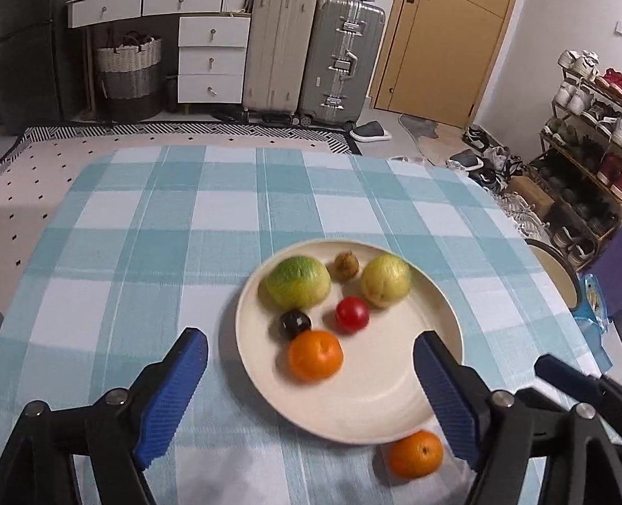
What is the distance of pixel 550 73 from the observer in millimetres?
1414

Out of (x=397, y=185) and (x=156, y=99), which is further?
(x=156, y=99)

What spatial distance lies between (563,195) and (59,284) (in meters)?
1.903

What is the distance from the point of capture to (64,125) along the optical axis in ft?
4.237

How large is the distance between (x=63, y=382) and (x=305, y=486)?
0.206m

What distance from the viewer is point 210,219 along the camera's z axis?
0.347 metres

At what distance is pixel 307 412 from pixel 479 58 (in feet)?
8.516

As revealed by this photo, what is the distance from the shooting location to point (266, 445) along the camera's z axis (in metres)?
0.196

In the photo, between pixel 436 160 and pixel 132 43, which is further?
pixel 436 160

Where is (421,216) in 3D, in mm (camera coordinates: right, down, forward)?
(157, -51, 429)

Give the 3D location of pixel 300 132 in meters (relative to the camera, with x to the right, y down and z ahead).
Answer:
(-0.052, -0.620, 1.564)

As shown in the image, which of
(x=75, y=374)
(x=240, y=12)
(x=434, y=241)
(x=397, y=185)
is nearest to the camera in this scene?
(x=75, y=374)

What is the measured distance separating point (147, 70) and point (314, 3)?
0.895 m

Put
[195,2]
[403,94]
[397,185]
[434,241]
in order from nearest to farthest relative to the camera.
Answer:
[434,241]
[397,185]
[195,2]
[403,94]

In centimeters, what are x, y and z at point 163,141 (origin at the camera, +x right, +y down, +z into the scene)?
(-68.8, -51.9, 130.4)

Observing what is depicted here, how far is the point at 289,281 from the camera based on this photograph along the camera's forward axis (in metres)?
0.250

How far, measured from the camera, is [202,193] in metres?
0.378

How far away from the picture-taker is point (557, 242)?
4.249ft

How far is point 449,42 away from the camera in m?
1.730

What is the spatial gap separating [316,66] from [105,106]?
3.963 feet

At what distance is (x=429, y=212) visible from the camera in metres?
0.440

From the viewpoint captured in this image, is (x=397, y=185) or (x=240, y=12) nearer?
(x=397, y=185)

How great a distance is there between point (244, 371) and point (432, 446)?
0.506ft
